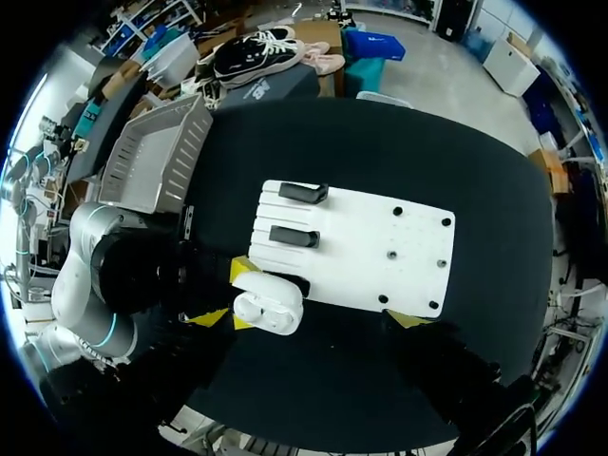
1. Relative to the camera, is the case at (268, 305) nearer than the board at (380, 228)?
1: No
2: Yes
2
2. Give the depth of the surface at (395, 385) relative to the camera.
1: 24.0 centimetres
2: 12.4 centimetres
1
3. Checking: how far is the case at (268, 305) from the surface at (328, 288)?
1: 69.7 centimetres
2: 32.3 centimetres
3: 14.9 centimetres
3
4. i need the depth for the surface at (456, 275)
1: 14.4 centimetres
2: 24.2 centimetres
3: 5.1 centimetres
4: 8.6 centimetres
2
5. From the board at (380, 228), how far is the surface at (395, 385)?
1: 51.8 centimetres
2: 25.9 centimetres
2
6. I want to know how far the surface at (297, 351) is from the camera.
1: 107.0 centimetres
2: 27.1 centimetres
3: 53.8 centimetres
2
